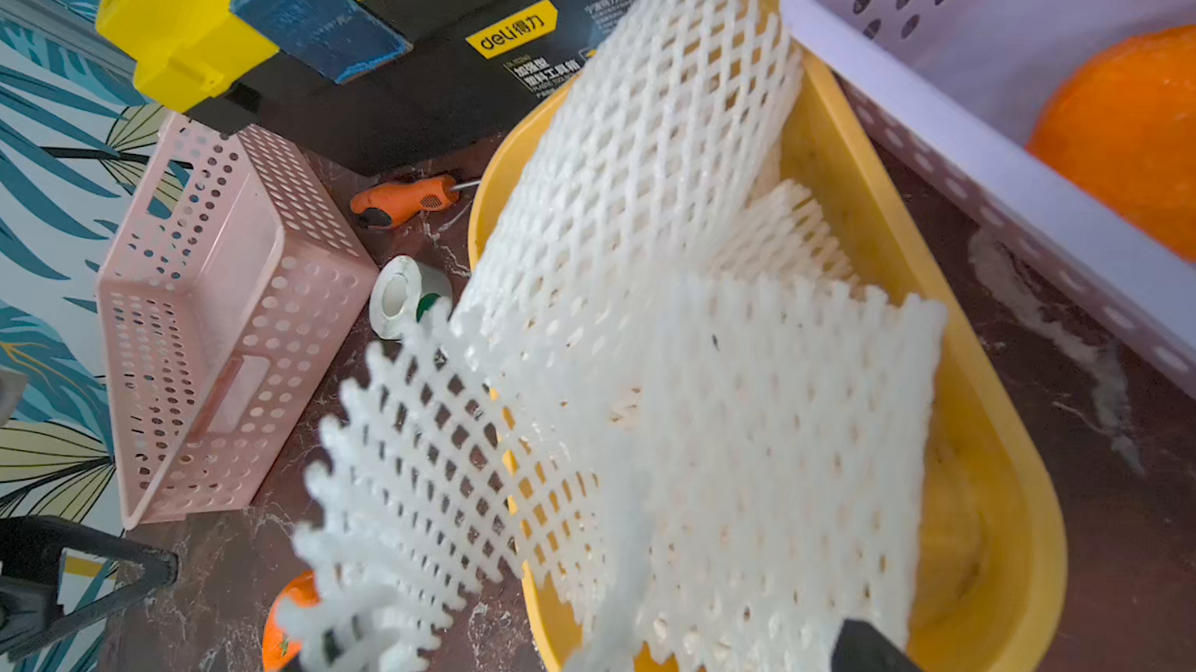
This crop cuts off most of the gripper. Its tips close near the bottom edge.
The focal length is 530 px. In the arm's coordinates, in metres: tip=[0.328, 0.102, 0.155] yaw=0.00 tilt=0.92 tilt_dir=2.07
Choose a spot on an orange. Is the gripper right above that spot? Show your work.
Orange: pixel (1192, 125)
Where the gripper would land: (710, 610)
Gap right in the picture ~ 0.126 m
Gap up in the picture ~ 0.113 m
Picture right, in the arm's axes = (cos(yaw), sin(yaw)) = (cos(0.00), sin(0.00)) = (1.000, 0.000)
Picture up, in the arm's axes = (-sin(yaw), cos(yaw)) = (0.000, 1.000)
Move = gap right * picture right + gap up * picture up = 0.126 * (1.000, 0.000) + 0.113 * (0.000, 1.000) = (0.126, 0.113) m
Goal = tip + move = (0.328, 0.102) + (0.126, 0.113) = (0.454, 0.215) m
Distance to move = sqrt(0.126**2 + 0.113**2) = 0.169 m
Lined up (within 0.02 m)? 0.169 >= 0.02, so no
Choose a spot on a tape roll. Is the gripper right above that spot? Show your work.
Tape roll: pixel (410, 287)
Where the gripper would land: (710, 610)
Gap right in the picture ~ -0.215 m
Gap up in the picture ~ 0.158 m
Picture right, in the arm's axes = (cos(yaw), sin(yaw)) = (cos(0.00), sin(0.00)) = (1.000, 0.000)
Picture up, in the arm's axes = (-sin(yaw), cos(yaw)) = (0.000, 1.000)
Move = gap right * picture right + gap up * picture up = -0.215 * (1.000, 0.000) + 0.158 * (0.000, 1.000) = (-0.215, 0.158) m
Goal = tip + move = (0.328, 0.102) + (-0.215, 0.158) = (0.113, 0.260) m
Distance to move = sqrt((-0.215)**2 + 0.158**2) = 0.267 m
Lined up (within 0.02 m)? 0.267 >= 0.02, so no
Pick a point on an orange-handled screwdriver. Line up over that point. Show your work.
Orange-handled screwdriver: pixel (389, 203)
Where the gripper would land: (710, 610)
Gap right in the picture ~ -0.249 m
Gap up in the picture ~ 0.228 m
Picture right, in the arm's axes = (cos(yaw), sin(yaw)) = (cos(0.00), sin(0.00)) = (1.000, 0.000)
Picture up, in the arm's axes = (-sin(yaw), cos(yaw)) = (0.000, 1.000)
Move = gap right * picture right + gap up * picture up = -0.249 * (1.000, 0.000) + 0.228 * (0.000, 1.000) = (-0.249, 0.228) m
Goal = tip + move = (0.328, 0.102) + (-0.249, 0.228) = (0.079, 0.330) m
Distance to move = sqrt((-0.249)**2 + 0.228**2) = 0.338 m
Lined up already (within 0.02 m)? 0.338 >= 0.02, so no
